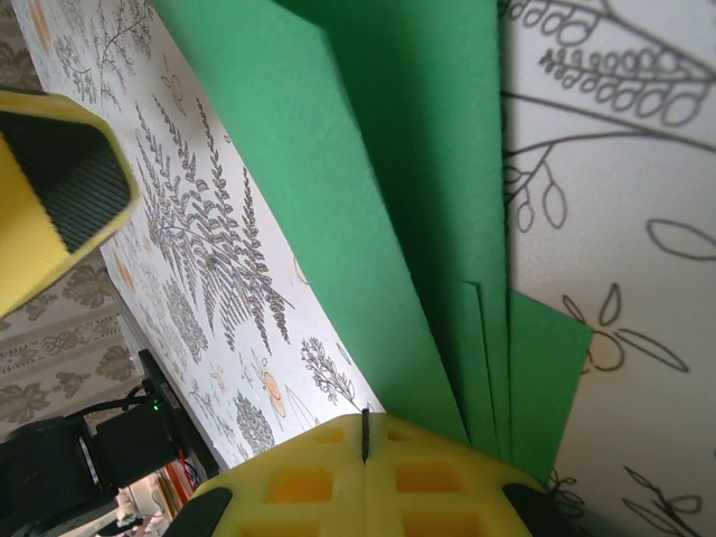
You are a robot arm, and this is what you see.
### In three-dimensional space, how far apart are the spot at pixel <632, 56> and the paper plane at <392, 168>?
(1) 20 millimeters
(2) 32 millimeters
(2)

### Let me know the depth of the paper plane at <392, 168>.
(1) 63 millimeters
(2) 31 millimeters
(1)

### What's the depth to the spot at pixel <158, 26>?
(1) 219 millimeters
(2) 125 millimeters
(2)

### In terms of depth, which comes first from the camera: the spot at pixel <323, 305> or the spot at pixel <385, 21>?
(1) the spot at pixel <323, 305>
(2) the spot at pixel <385, 21>
(2)

